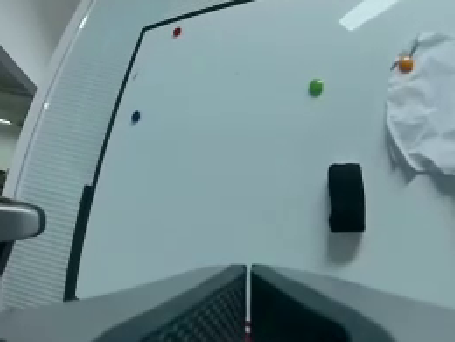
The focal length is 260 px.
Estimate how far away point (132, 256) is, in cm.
56.4
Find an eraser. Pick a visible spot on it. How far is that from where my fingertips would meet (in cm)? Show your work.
Where the fingertips would meet: pixel (231, 263), depth ≈ 10.7 cm
Eraser: pixel (347, 195), depth ≈ 39.8 cm
Ahead = object depth − fingertip depth = 39.8 − 10.7 = 29.1 cm
Right of the fingertips ≈ 16.4 cm
Down from the fingertips ≈ 3.7 cm
Distance = √(ahead² + right² + down²) = √(29.1² + 16.4² + 3.7²) = 33.6 cm
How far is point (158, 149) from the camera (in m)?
0.643
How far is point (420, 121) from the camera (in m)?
0.420
